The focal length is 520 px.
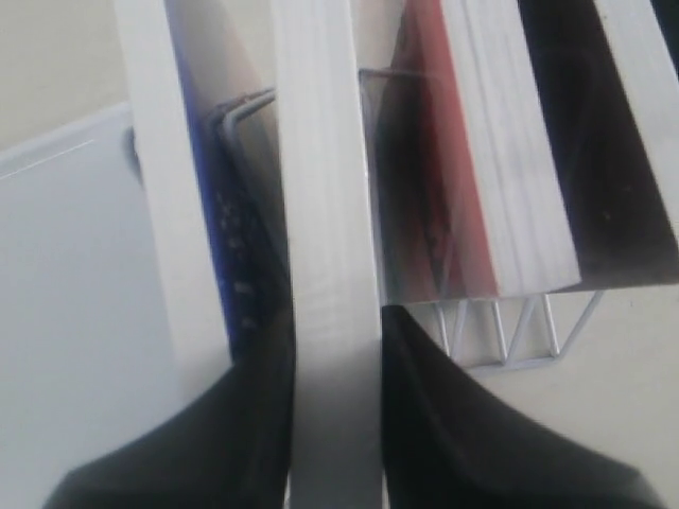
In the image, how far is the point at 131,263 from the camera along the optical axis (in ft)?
1.052

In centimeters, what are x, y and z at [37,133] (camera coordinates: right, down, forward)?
(-19.5, -6.4, 34.3)

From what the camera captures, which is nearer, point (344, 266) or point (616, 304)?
point (344, 266)

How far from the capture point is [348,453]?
9.9cm

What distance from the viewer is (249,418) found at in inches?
2.82

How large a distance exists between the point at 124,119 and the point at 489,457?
33.2cm

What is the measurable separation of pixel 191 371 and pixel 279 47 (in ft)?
0.230

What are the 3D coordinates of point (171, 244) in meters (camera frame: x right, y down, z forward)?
(-0.035, 0.003, 0.109)

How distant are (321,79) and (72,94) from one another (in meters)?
0.295

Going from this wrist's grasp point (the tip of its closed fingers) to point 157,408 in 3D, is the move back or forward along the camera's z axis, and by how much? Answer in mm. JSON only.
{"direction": "forward", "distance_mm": 186}

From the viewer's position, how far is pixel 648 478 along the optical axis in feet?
0.916

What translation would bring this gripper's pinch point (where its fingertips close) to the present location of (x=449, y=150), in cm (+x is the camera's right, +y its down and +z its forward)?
(2.5, -5.1, 0.3)

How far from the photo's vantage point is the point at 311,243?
106 millimetres

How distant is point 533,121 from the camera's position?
108 mm

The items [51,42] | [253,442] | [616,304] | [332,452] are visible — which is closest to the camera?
[253,442]

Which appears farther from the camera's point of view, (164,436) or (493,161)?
(493,161)

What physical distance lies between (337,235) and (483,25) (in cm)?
5.4

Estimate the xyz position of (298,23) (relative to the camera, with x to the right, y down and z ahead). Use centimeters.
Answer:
(-0.8, -4.5, 11.4)

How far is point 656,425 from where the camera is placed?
28.3 cm

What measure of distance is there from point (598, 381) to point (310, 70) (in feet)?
0.854

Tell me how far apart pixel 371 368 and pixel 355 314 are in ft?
0.035

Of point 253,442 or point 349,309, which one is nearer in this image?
point 253,442

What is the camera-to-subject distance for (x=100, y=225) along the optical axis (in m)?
0.326

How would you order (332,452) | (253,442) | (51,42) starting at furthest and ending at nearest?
1. (51,42)
2. (332,452)
3. (253,442)

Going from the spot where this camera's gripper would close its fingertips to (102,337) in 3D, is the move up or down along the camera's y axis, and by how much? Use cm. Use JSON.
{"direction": "down", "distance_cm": 3.2}

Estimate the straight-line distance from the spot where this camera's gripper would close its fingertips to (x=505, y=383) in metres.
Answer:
0.206

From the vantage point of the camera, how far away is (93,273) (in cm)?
32.2
